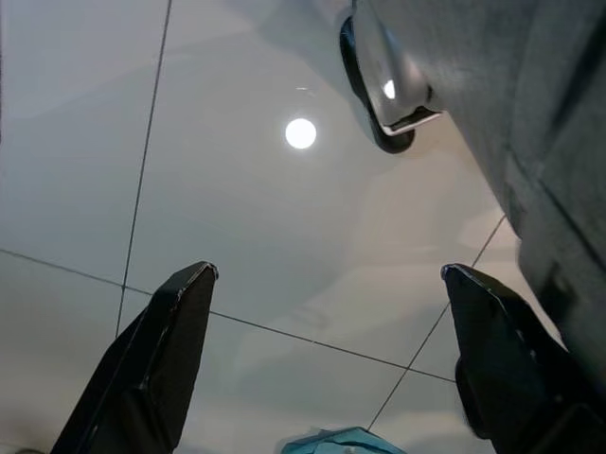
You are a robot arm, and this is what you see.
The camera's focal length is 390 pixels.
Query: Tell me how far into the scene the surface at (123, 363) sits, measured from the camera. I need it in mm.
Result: 70mm from the camera.
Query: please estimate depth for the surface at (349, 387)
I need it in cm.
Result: 82.9cm.
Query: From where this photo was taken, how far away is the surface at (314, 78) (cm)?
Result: Roughly 56.6cm from the viewpoint.
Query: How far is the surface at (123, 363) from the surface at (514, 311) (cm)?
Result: ~7.9cm
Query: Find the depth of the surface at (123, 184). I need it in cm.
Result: I'd estimate 65.6cm.
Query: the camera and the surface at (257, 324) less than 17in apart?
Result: no
